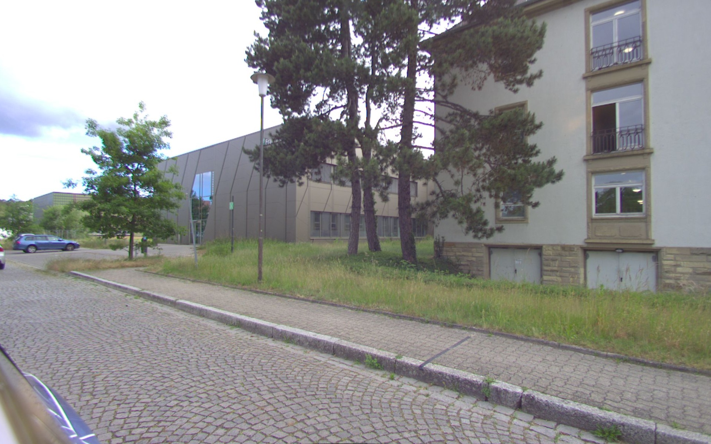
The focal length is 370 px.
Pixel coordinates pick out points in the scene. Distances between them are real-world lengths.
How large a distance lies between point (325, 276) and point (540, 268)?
12.4m

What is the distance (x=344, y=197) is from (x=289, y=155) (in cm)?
1708

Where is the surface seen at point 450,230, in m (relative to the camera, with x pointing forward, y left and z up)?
(19.91, -5.39, -0.50)

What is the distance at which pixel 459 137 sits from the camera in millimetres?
12223

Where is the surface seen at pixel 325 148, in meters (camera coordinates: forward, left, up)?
(13.06, 0.86, 2.50)

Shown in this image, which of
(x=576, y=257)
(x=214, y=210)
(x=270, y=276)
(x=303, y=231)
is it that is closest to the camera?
(x=270, y=276)

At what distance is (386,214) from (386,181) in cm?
2610

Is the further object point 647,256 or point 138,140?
point 138,140

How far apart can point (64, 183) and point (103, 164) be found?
6.33ft

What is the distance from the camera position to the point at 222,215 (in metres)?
35.4

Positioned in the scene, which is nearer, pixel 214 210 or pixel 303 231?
pixel 303 231

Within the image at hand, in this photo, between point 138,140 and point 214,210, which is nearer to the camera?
point 138,140

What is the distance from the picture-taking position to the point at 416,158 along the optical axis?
36.7 ft

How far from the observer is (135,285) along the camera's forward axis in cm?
1065

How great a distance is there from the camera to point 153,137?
1861 centimetres

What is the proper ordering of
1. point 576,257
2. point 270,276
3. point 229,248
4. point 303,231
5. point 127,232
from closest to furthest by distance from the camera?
point 270,276 → point 576,257 → point 127,232 → point 229,248 → point 303,231

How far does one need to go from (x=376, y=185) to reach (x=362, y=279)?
3.50 m

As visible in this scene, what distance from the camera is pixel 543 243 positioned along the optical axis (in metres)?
16.9

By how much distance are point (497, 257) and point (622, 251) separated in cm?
514

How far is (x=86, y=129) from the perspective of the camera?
17.2 metres

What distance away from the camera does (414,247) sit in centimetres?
1746

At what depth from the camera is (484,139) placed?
1531 centimetres

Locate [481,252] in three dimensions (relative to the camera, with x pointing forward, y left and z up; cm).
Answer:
(1873, -667, -155)
